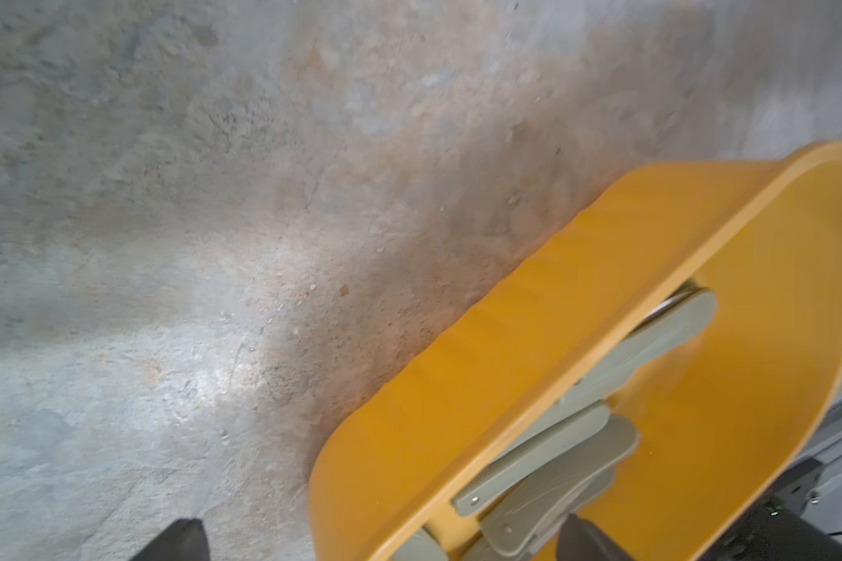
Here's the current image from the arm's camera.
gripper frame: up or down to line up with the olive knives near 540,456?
down
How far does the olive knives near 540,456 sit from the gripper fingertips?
133 millimeters
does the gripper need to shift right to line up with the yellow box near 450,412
yes
